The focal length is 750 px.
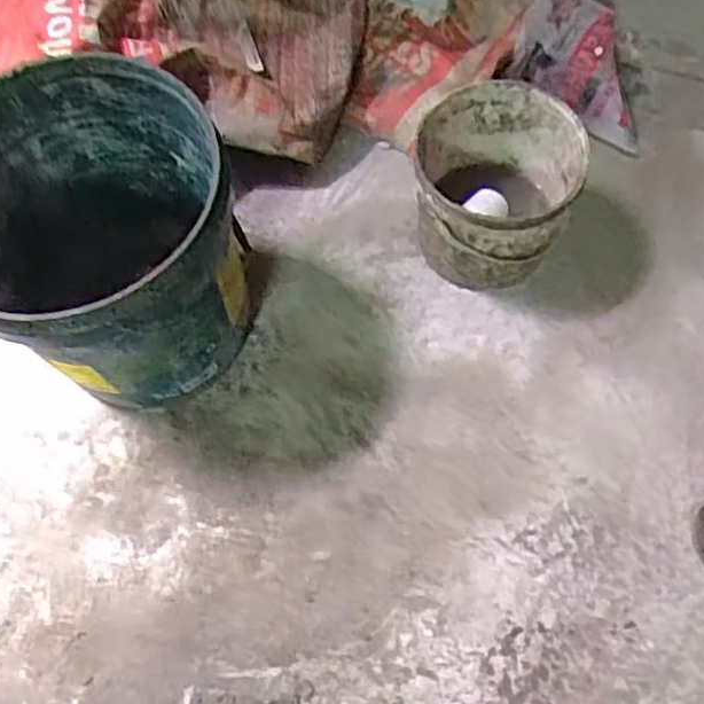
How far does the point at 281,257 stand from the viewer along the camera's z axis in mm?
1052

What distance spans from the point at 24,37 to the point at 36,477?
534mm

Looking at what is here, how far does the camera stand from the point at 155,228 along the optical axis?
1.01 meters

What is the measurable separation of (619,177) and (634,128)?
0.286 ft

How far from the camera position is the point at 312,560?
88.4 centimetres

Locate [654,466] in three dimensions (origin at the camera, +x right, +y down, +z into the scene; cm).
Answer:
(36.8, 13.9, 92.1)

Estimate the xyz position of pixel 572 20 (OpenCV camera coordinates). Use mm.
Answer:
(300, -451, 1037)

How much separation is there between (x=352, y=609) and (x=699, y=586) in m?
0.39

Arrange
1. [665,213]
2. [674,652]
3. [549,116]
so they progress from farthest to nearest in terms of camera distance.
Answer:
1. [665,213]
2. [549,116]
3. [674,652]

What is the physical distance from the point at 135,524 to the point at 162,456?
0.09 m

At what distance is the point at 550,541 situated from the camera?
2.903 ft

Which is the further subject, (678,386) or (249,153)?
(249,153)

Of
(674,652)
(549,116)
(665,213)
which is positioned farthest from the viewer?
(665,213)

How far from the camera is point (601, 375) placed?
3.168 ft

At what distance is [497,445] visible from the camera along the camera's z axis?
93.1 cm

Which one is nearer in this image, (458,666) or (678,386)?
(458,666)

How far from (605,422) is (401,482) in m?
0.27

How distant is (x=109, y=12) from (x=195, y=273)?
0.42m

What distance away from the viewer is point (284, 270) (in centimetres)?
105.0

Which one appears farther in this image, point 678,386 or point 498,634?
point 678,386

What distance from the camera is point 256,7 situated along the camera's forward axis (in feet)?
3.36

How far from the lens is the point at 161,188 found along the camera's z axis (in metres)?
0.96

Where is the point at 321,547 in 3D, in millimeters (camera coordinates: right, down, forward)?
(-36, 233, 892)
